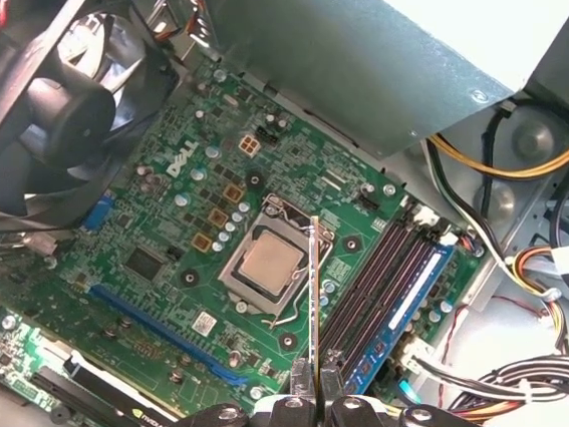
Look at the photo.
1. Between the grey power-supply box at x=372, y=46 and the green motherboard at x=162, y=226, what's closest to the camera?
The grey power-supply box.
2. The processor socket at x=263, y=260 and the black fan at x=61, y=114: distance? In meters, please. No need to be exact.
0.14 meters.
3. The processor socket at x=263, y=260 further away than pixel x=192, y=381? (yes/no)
Yes.
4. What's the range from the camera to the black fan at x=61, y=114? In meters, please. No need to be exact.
0.14 meters.
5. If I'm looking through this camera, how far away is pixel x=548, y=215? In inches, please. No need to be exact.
11 inches.
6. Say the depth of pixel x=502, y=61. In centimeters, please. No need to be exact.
12 centimeters.
